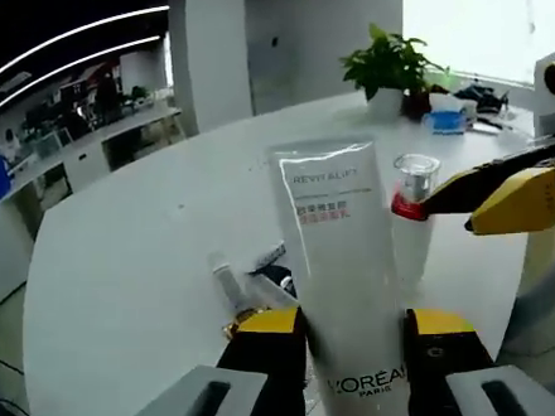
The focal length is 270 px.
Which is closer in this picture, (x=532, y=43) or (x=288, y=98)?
(x=532, y=43)

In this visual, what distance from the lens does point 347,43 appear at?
86.83 inches

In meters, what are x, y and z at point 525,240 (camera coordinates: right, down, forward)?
(0.374, 0.058, 0.277)

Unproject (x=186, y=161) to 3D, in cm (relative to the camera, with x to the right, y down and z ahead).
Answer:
(-30.0, -14.0, 81.6)

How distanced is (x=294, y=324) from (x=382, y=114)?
0.993 m

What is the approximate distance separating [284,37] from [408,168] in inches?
124.65

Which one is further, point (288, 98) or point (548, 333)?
point (288, 98)

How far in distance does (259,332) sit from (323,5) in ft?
9.835

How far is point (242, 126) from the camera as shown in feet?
3.577

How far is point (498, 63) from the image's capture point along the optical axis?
134.1 cm

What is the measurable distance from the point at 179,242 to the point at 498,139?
3.158 ft

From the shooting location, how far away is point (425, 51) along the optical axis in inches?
69.08

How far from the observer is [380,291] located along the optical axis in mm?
95

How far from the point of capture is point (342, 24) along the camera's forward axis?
2140 mm

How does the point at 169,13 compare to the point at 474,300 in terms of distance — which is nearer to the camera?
the point at 474,300

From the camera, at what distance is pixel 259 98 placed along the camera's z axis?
11.180 feet

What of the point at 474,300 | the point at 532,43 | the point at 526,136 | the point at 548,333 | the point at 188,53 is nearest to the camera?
the point at 548,333

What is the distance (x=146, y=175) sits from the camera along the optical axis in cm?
77.4

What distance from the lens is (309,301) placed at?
3.92 inches

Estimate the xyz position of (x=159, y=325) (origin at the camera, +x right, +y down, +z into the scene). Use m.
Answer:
(-0.163, 0.150, 0.301)

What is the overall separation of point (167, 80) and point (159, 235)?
5.511 metres

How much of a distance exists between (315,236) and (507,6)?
8.185ft

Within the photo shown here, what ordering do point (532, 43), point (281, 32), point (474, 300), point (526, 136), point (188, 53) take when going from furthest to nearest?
point (281, 32) > point (188, 53) > point (532, 43) > point (526, 136) > point (474, 300)
